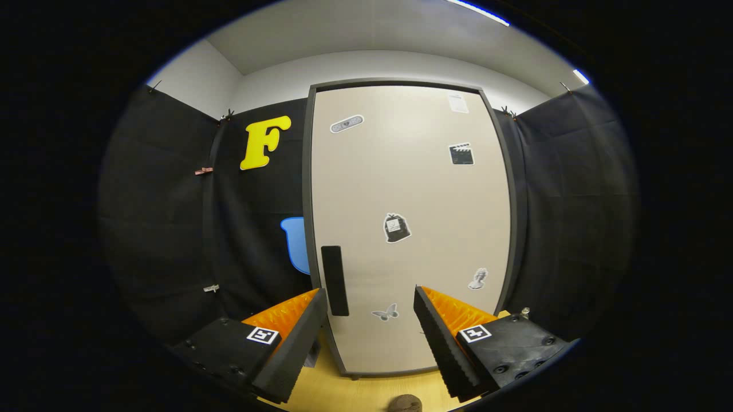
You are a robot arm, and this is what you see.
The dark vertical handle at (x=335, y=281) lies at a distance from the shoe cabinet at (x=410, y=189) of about 21.7 cm.
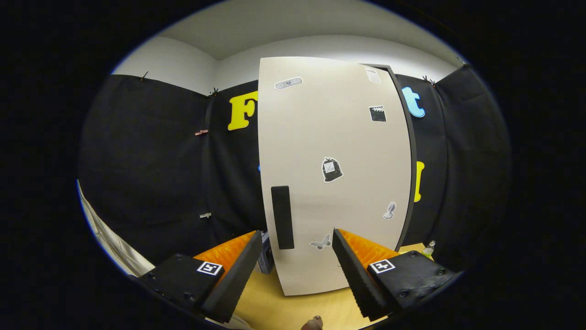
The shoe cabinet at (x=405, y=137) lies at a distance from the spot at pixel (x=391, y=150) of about 6.0 cm.
